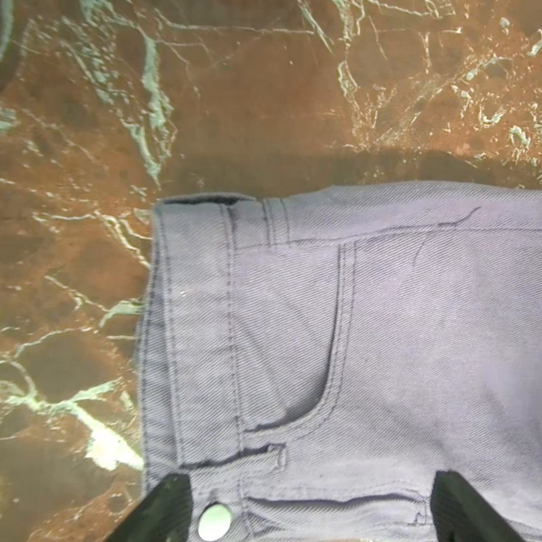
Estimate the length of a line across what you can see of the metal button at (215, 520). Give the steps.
Physical size ≈ 2.1 cm
Edges: (203, 539), (225, 506)
Size in pixels = √((225 − 203)² + (539 − 506)²) = 40 px
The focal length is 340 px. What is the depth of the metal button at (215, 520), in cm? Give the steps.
Depth = focal length × physical size ÷ size in pixels = 340 × 2.1 ÷ 40 = 17.9 cm
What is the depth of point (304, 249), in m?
0.18
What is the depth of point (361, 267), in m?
0.19
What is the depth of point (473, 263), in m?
0.20
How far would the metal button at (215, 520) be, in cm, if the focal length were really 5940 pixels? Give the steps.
Depth = focal length × physical size ÷ size in pixels = 5940 × 2.1 ÷ 40 = 311.9 cm
